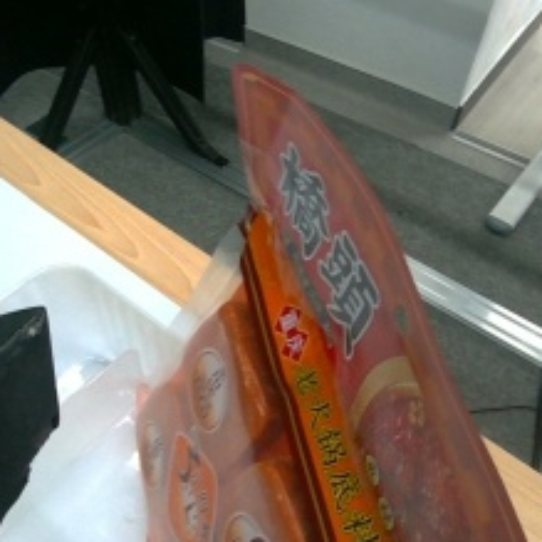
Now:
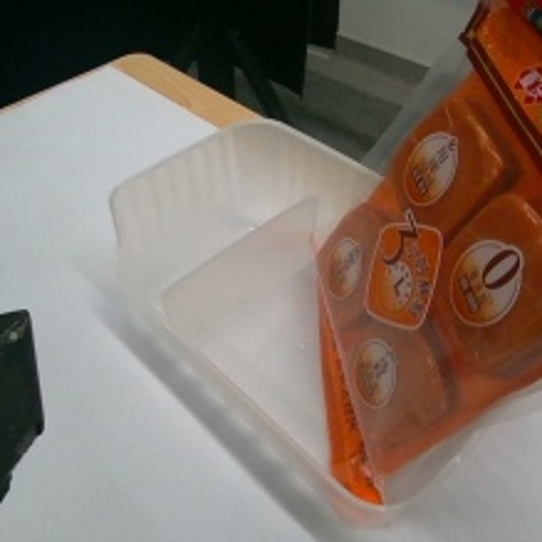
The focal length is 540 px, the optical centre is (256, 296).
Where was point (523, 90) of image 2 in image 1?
[282, 334]
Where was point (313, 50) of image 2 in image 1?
[220, 43]
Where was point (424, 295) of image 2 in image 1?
[205, 540]
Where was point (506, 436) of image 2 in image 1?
out of view
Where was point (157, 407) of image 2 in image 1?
out of view
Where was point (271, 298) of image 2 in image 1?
[99, 452]
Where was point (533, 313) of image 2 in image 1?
out of view
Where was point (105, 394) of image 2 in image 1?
out of view
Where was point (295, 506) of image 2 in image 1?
out of view
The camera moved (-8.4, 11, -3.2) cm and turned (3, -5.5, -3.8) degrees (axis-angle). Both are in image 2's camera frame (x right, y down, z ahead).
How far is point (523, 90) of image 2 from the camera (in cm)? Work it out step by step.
In image 1: (282, 334)
Lens distortion: small
Corrected for the turn = (282, 334) rotated by (-3, 5.5, 3.8) degrees = (331, 366)
Parallax in y = 366 - 90 = 276 px
Pixels from centre = 366 - 296 = 70 px
Depth = (focal length * move down - pixels from centre * move ahead) / parallax = (540 * 11 - 70 * (-3.2)) / 276 = (5940 - (-224)) / 276 = 6164 / 276 = 22.3 cm
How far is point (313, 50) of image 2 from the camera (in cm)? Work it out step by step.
In image 1: (220, 43)
Lens distortion: small
Corrected for the turn = (220, 43) rotated by (-3, 5.5, 3.8) degrees = (288, 77)
Parallax in y = 77 - 50 = 27 px
Pixels from centre = 77 - 296 = -219 px
Depth = (focal length * move down - pixels from centre * move ahead) / parallax = (540 * 11 - (-219) * (-3.2)) / 27 = (5940 - 700.8) / 27 = 5239.2 / 27 = 194.0 cm
